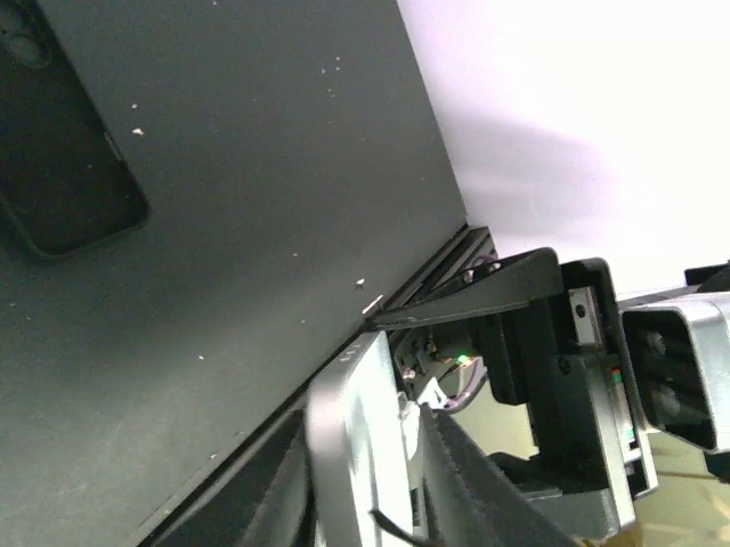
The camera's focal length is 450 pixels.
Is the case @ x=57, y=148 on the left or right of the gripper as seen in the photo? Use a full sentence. Compared with the jaws, the case @ x=57, y=148 is off to the left.
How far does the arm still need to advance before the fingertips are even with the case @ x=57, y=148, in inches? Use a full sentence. The approach depth from the fingertips to the case @ x=57, y=148 is about 7.6 inches.
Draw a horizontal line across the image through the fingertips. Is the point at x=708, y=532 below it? Yes.
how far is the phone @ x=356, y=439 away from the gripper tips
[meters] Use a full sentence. The phone @ x=356, y=439 lies roughly 0.006 meters from the fingertips.
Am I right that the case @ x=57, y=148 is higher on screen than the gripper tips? Yes.
